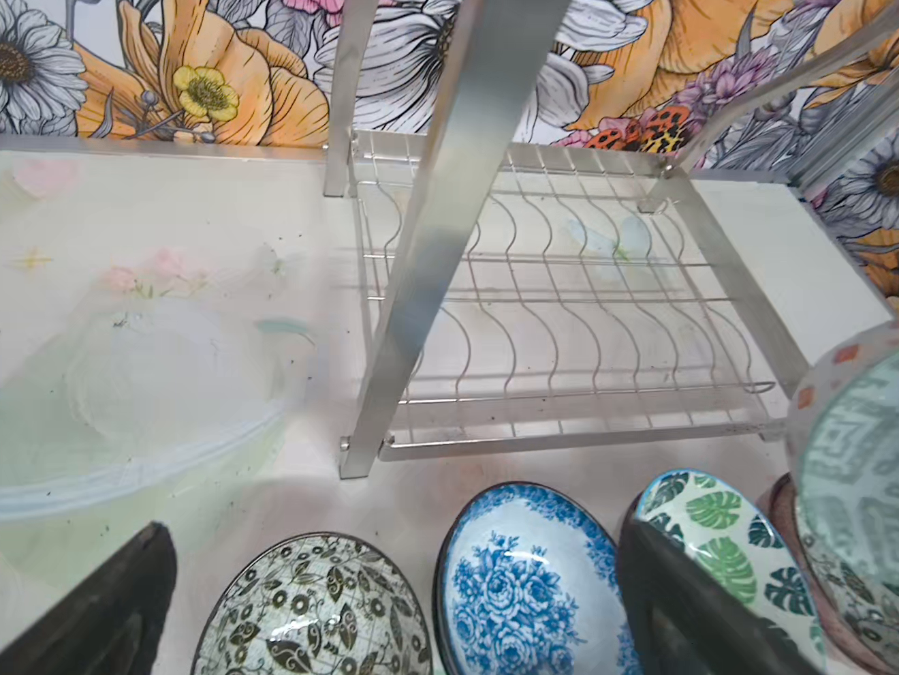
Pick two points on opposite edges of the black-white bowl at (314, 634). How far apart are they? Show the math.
Actual size ≈ 11.3 cm
Edge pixels: (207, 623), (428, 623)
Size in the image = 428 − 207 = 221 px
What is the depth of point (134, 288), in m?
0.38
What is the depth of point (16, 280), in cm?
36.4
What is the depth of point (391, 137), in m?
0.47
